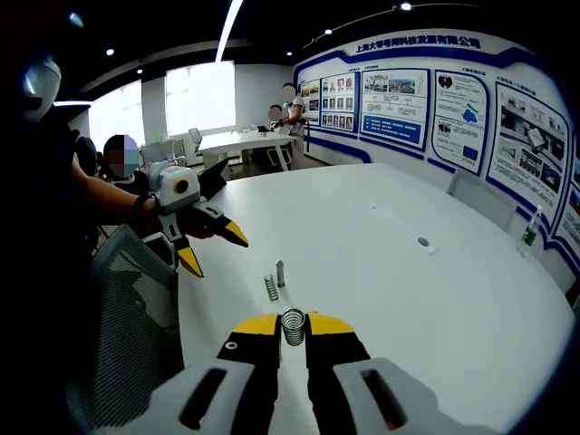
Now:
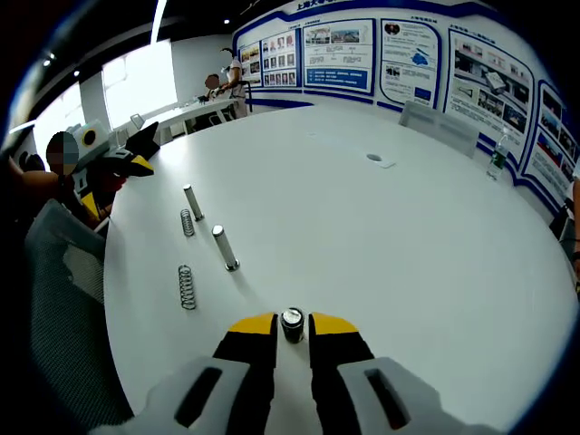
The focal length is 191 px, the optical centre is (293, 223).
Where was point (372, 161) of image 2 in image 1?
[421, 246]
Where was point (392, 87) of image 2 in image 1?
[443, 144]
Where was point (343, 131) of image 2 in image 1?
[399, 205]
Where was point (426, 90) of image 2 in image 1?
[473, 149]
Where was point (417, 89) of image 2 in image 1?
[465, 148]
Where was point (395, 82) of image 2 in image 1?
[446, 140]
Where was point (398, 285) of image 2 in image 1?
[419, 358]
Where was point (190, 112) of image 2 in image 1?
[249, 143]
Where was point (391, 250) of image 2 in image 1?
[420, 333]
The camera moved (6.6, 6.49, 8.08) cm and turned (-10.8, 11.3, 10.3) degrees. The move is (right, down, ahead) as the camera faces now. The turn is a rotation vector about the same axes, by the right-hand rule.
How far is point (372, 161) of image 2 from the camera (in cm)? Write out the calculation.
Same point in image 1: (421, 246)
Lens distortion: too large to triangulate
Depth by eye ≈ 39.8 cm
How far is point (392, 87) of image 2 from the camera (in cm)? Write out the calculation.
Same point in image 1: (443, 144)
Lens distortion: too large to triangulate
Depth by eye ≈ 147.3 cm
